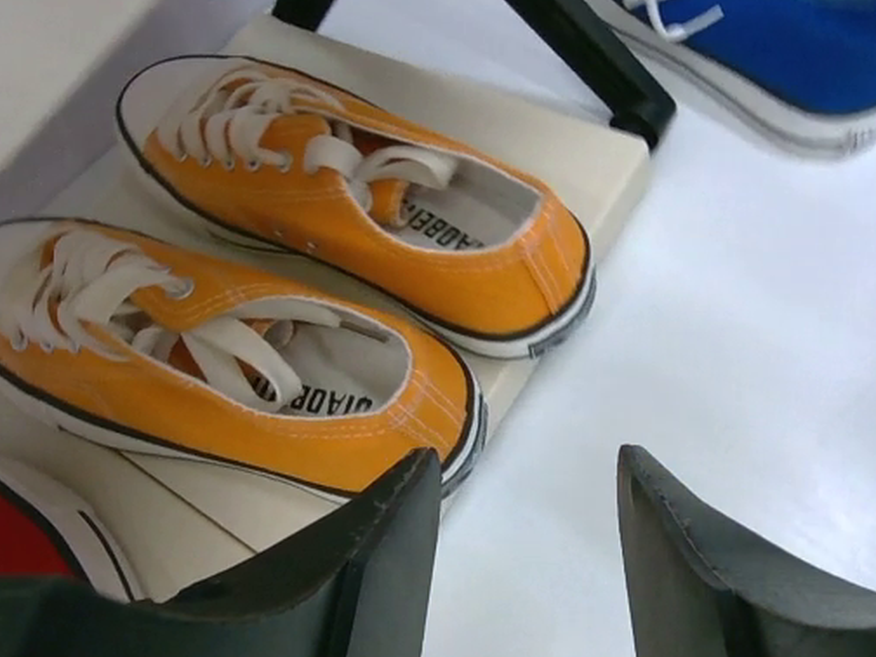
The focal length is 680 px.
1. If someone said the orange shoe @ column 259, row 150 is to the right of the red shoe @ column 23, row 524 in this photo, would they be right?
yes
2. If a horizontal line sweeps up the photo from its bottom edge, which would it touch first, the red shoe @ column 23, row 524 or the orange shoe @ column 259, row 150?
the red shoe
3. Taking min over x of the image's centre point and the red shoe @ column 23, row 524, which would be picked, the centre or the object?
the object
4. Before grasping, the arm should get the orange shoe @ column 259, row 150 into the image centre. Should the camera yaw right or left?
left
